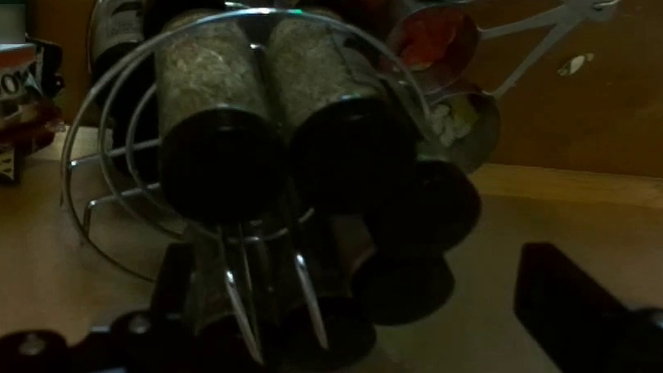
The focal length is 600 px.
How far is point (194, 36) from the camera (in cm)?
23.8
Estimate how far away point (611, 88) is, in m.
0.52
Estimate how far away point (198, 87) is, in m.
0.21
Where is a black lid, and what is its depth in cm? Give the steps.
Position in the image: (222, 155)
Opposite edges: (160, 166), (284, 166)
Apparent size = 284 − 160 = 124 px
Real size ≈ 4.2 cm
Depth = focal length × real size / apparent size = 600 × 4.2 / 124 = 20.3 cm
